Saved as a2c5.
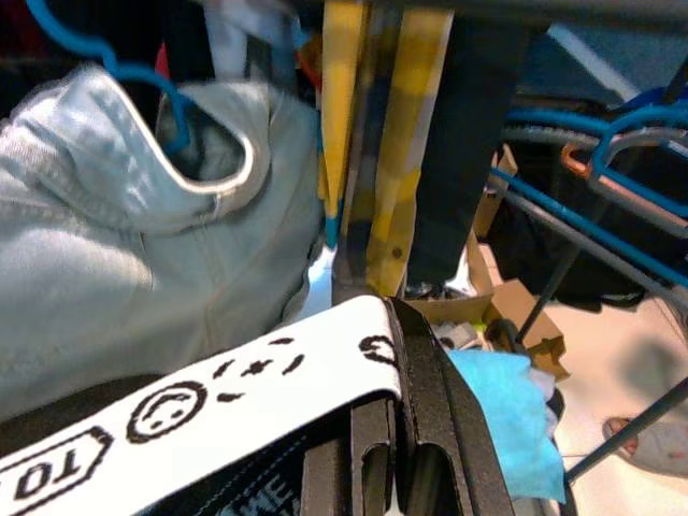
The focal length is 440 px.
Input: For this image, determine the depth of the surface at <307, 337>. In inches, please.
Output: 3.5 inches or so.
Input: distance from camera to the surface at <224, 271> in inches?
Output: Around 13.1 inches.
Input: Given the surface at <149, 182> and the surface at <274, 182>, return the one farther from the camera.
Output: I'd go with the surface at <274, 182>.
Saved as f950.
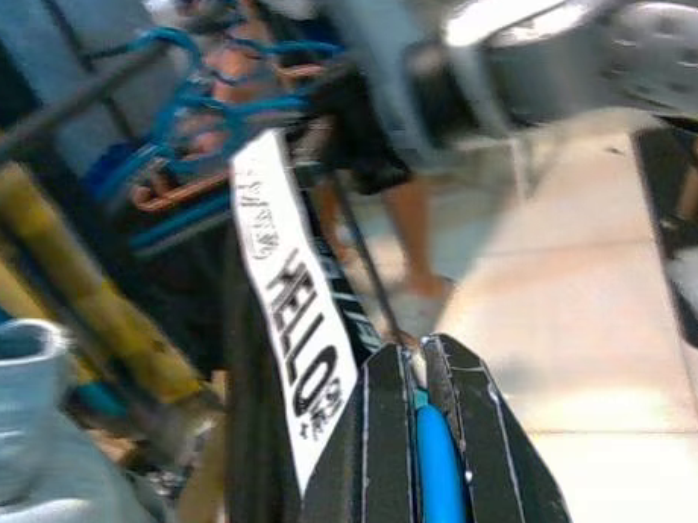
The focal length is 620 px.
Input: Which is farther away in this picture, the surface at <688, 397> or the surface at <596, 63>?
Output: The surface at <688, 397> is further.
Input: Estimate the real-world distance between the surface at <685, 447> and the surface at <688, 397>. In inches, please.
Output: Approximately 4.0 inches.
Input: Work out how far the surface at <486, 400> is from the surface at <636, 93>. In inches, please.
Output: Around 7.2 inches, point to point.
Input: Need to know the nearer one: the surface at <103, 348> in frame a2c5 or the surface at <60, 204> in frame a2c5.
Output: Closer: the surface at <60, 204> in frame a2c5
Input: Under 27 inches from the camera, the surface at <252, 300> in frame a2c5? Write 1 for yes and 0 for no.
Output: 1
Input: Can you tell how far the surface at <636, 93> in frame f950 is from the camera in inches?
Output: It's about 8.7 inches away.
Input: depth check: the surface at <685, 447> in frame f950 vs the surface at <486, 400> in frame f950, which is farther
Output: I think the surface at <685, 447> in frame f950.
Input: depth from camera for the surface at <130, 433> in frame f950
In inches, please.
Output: The camera is 21.8 inches from the surface at <130, 433> in frame f950.
